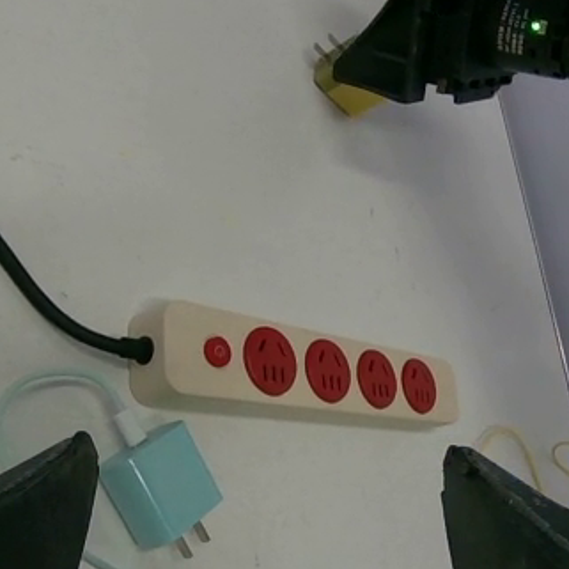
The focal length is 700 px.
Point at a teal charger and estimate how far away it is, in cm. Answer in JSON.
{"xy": [162, 486], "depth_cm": 30.2}
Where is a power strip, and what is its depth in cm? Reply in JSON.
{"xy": [298, 367], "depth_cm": 37.7}
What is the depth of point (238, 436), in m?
0.373
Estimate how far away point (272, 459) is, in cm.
38.7
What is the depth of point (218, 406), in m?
0.350
